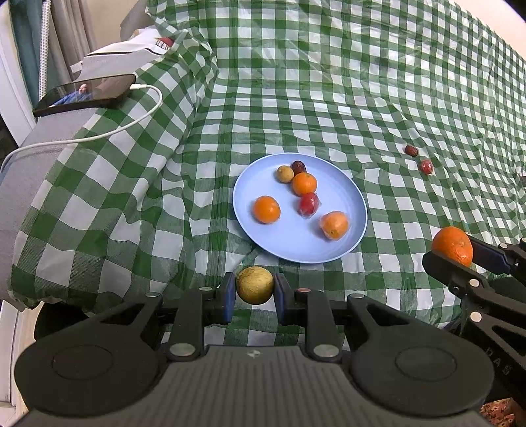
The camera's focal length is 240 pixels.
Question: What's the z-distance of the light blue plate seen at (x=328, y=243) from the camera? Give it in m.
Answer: 0.331 meters.

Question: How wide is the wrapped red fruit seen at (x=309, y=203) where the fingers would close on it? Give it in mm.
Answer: 30 millimeters.

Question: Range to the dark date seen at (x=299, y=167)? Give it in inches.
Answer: 15.2 inches.

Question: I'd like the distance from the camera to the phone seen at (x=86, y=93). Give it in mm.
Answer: 245 millimeters.

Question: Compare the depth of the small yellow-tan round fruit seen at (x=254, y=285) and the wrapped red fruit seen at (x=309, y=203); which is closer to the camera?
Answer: The small yellow-tan round fruit.

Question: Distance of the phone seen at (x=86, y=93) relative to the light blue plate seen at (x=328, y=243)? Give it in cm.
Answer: 40.6 centimeters.

